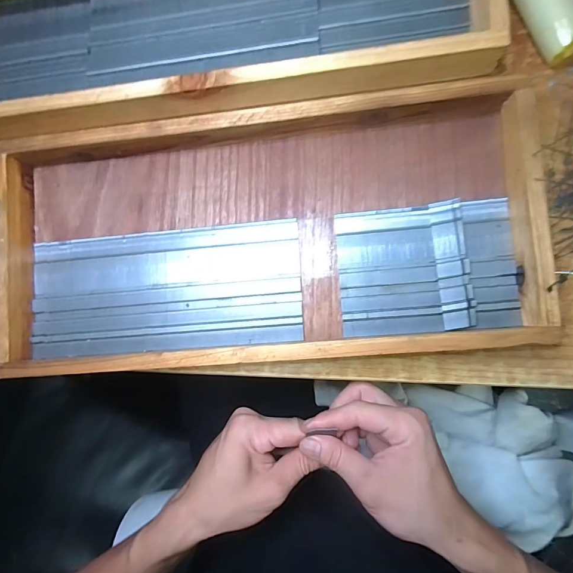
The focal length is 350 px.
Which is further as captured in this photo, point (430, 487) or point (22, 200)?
point (22, 200)

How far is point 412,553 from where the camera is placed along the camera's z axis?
0.305 meters

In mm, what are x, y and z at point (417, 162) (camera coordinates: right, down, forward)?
(109, -102, 291)

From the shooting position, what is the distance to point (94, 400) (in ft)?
2.311

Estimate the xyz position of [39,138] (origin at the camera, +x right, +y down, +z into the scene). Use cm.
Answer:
(-20.5, -12.2, 30.0)

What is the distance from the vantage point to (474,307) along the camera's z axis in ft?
0.864

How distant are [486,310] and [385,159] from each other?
146 millimetres

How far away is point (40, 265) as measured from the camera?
12.68 inches

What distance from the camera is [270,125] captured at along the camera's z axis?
0.929 feet

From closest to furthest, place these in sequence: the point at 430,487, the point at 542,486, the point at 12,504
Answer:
the point at 430,487 → the point at 542,486 → the point at 12,504

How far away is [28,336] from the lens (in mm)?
307

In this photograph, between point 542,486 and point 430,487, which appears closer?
point 430,487

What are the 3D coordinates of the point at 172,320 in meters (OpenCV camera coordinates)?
(-0.097, 0.030, 0.299)

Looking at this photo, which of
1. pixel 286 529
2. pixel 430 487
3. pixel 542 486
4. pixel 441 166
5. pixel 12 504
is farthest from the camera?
pixel 12 504

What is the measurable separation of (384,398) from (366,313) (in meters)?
0.075

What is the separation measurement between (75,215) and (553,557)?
4.617 ft

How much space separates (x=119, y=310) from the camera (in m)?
0.311

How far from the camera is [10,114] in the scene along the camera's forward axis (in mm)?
274

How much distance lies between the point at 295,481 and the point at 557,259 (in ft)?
0.905

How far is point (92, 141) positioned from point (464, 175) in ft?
1.024

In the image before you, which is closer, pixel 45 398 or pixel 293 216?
pixel 293 216

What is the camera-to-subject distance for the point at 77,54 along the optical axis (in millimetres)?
296

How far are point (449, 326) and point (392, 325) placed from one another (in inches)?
1.67
